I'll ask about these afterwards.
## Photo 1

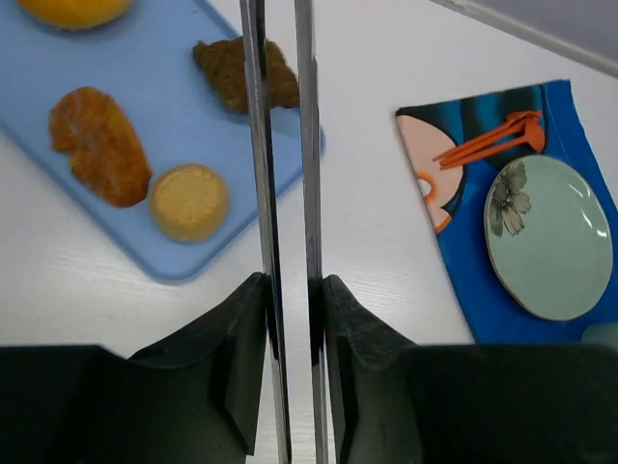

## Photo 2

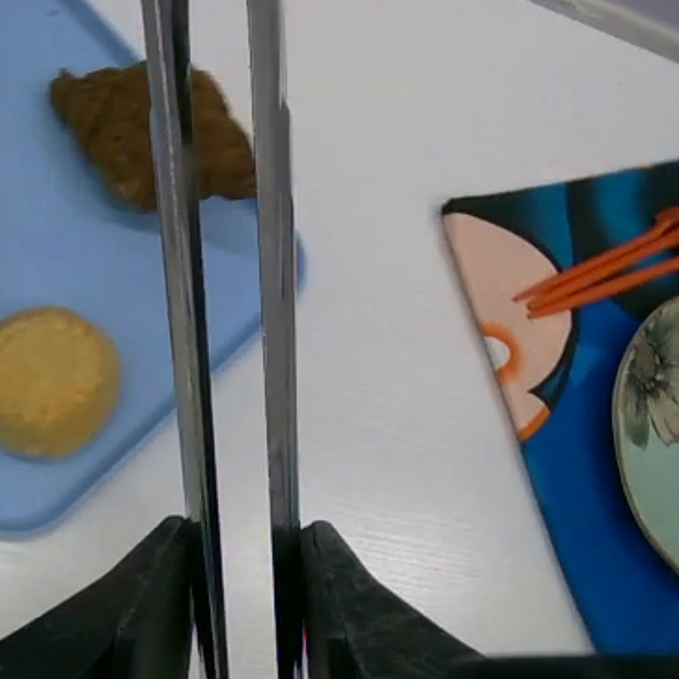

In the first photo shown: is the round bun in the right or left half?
left
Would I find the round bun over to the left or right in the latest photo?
left
